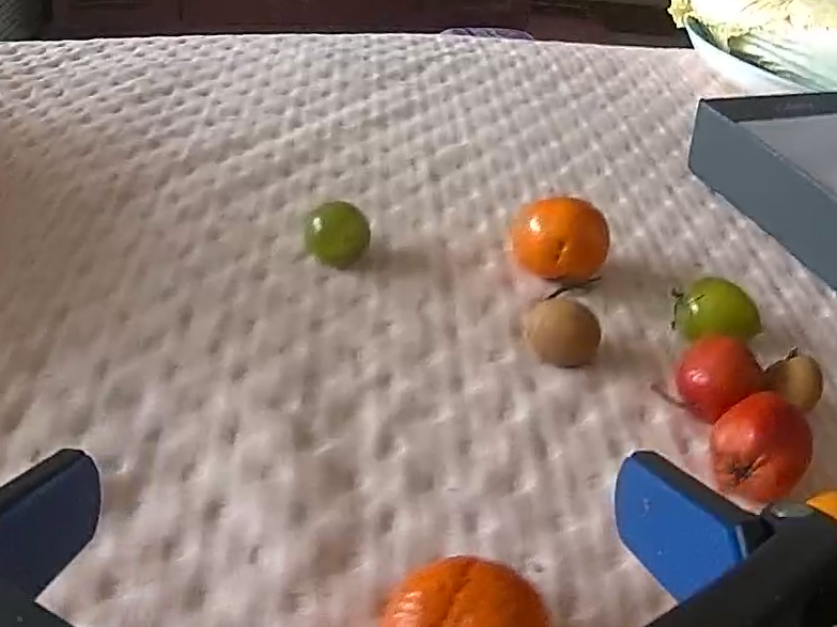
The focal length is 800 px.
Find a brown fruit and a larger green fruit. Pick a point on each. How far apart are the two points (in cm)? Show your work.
Brown fruit: at (561, 328), depth ≈ 27.8 cm
Larger green fruit: at (715, 309), depth ≈ 28.3 cm
Gap in the image plane ≈ 6.4 cm
Depth gap = 28.3 − 27.8 = 0.5 cm
Total distance = √(gap in the image plane² + depth gap²) = √(6.4² + 0.5²) = 6.4 cm
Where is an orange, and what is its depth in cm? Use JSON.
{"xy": [460, 617], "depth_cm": 16.8}
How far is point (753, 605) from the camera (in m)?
0.07
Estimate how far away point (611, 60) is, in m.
0.56
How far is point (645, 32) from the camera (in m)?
2.20
